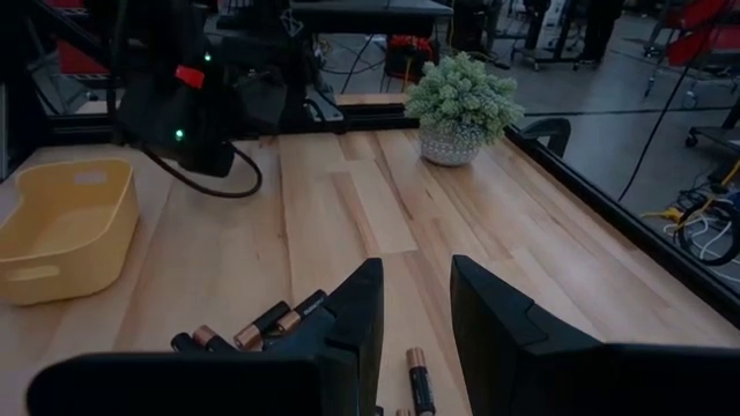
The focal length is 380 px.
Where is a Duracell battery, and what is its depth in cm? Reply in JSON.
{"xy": [294, 313], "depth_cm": 31.2}
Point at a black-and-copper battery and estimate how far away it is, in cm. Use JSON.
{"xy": [248, 340], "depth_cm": 29.0}
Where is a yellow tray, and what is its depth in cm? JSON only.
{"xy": [71, 224], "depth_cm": 39.2}
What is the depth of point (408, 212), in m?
0.455
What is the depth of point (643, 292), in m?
0.367
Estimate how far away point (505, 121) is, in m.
0.489
